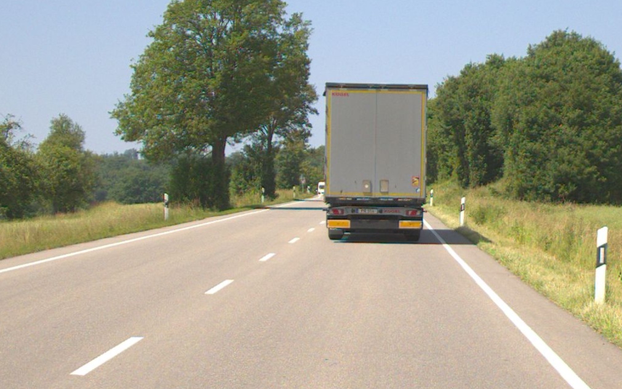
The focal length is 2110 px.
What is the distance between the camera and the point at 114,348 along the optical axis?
19.1m

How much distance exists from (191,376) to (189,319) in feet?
21.2

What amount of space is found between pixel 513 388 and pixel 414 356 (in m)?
2.84

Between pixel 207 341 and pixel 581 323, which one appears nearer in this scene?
pixel 207 341

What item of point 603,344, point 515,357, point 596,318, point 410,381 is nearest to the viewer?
point 410,381

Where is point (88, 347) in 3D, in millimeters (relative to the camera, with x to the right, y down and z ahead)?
(-1995, 1365, 19017)

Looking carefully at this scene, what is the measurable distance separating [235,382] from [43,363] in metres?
2.24

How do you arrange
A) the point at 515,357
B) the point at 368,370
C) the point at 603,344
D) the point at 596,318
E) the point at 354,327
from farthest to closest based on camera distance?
the point at 596,318
the point at 354,327
the point at 603,344
the point at 515,357
the point at 368,370

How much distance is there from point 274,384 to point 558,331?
20.5ft

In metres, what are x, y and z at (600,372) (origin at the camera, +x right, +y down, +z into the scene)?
(2.35, 1.44, 17.01)

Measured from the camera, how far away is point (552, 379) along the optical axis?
16.4 metres

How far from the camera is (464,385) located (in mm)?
15859

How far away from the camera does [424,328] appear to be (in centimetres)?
2193

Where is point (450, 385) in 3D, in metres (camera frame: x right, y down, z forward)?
(1.05, 1.44, 15.95)

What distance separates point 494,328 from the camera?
21922 millimetres

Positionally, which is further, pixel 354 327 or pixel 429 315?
pixel 429 315

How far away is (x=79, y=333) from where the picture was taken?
67.9 ft

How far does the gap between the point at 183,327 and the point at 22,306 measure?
3.81 m

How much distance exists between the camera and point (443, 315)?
24.1 meters

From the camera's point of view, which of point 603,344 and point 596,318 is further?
point 596,318

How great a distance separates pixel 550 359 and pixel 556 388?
2.52 metres

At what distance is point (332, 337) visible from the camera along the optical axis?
66.7 ft

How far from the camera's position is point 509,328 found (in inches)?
862
